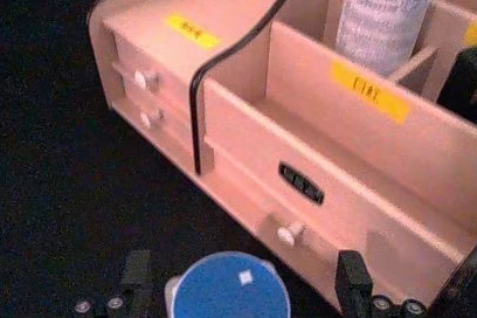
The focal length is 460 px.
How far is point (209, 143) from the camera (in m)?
0.295
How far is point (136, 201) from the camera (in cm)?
31.5
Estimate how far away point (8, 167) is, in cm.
33.8
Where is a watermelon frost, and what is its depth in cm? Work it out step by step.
Location: (228, 316)
Opposite edges: (166, 312), (290, 305)
Size in the image = √((290 − 166)² + (312 − 305)²) = 124 px
Real size ≈ 5.6 cm
Depth = focal length × real size ÷ size in the image = 460 × 5.6 ÷ 124 = 20.8 cm
